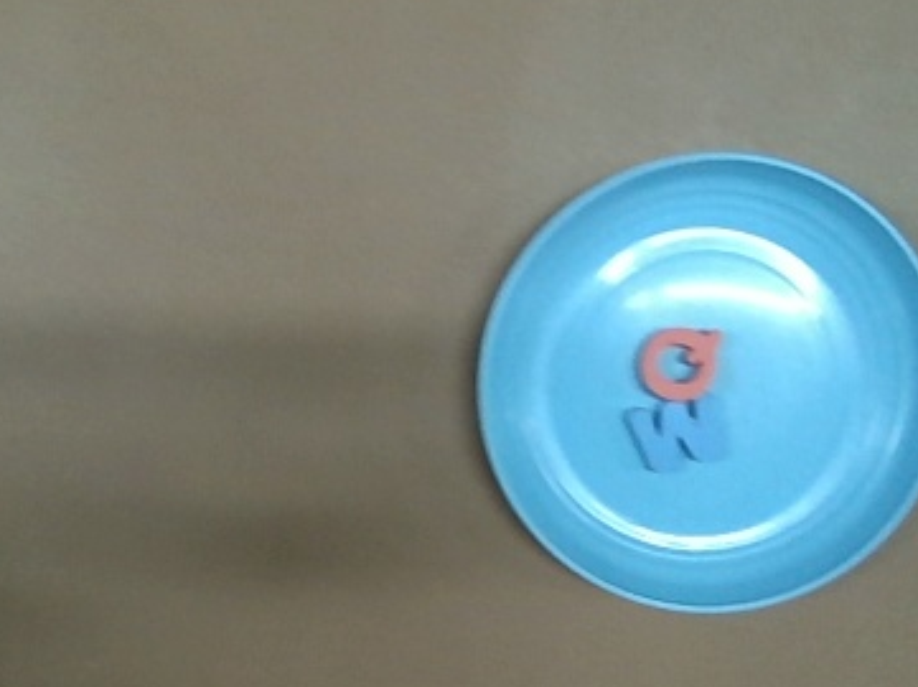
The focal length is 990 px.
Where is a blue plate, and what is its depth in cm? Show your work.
Pixel: (715, 388)
Edges: (715, 156), (715, 609)
Size in pixels = 609 - 156 = 453 px
Actual size ≈ 19.6 cm
Depth = focal length * actual size / size in pixels = 990 * 19.6 / 453 = 42.8 cm
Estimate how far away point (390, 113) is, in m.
0.44
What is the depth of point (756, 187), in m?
0.41
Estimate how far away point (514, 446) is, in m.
0.44
